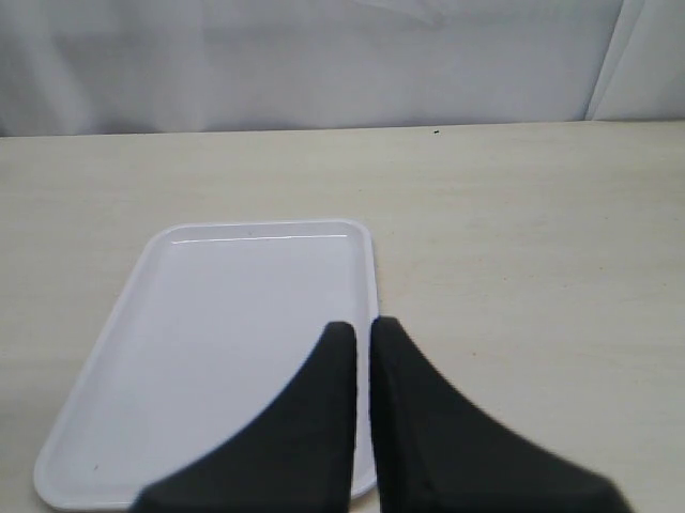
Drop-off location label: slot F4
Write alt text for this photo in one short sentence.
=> A shallow white tray with rounded corners sits on a pale wooden surface in front of dark gripper fingers.
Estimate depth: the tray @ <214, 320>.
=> About 37.9 cm.
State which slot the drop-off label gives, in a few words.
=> Slot F4
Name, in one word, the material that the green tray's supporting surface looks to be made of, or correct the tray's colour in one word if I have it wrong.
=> White
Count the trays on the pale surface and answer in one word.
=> One
